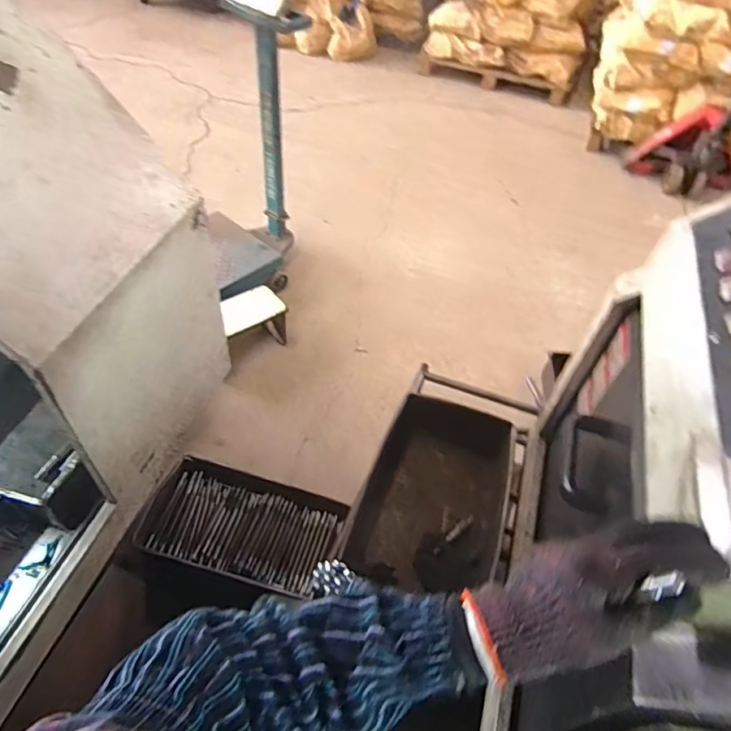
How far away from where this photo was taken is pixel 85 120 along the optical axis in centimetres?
74.5

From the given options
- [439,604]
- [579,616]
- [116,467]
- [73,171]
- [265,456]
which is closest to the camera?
[579,616]

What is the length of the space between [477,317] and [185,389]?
6.086 feet

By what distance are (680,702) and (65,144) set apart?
0.924m

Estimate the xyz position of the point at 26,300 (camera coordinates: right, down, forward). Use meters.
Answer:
(-0.405, -0.077, 0.622)

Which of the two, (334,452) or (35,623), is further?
(334,452)

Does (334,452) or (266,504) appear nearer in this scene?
(266,504)

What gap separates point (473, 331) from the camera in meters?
2.528

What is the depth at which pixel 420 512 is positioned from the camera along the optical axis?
3.631ft

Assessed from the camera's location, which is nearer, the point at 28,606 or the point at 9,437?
the point at 28,606

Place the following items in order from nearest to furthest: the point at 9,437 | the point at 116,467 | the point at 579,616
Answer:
the point at 579,616, the point at 116,467, the point at 9,437

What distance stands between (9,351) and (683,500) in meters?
0.692

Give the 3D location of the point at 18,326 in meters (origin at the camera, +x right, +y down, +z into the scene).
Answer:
(-0.402, -0.045, 0.601)

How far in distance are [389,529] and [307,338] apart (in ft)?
4.735

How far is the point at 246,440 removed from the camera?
2002 millimetres

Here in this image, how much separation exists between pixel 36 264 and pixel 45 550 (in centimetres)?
55.6

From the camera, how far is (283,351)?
2.320 metres

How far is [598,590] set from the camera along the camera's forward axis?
31.8 cm

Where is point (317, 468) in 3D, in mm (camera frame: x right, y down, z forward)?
(-181, 386, 1927)

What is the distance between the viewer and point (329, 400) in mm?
2168

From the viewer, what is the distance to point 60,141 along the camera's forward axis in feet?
2.343

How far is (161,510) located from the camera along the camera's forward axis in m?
1.593

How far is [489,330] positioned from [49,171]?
2.097 metres
